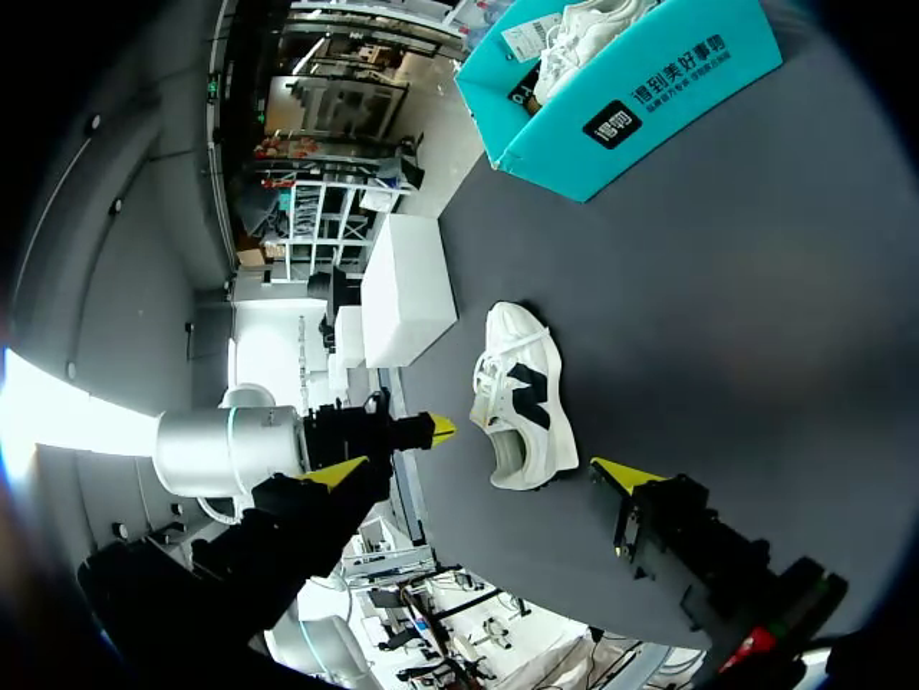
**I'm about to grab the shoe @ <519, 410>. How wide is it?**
11.8 cm

